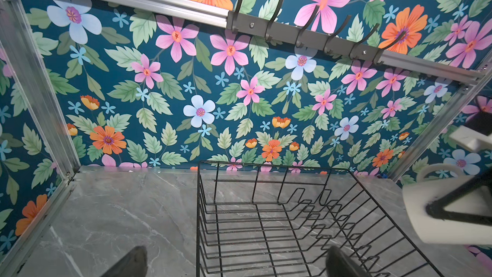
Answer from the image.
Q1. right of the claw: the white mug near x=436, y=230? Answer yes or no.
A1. Yes

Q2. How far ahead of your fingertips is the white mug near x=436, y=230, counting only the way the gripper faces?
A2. 11.9 centimeters

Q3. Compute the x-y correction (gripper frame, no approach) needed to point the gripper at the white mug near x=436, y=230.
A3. 28.6 centimeters to the right; 11.9 centimeters down

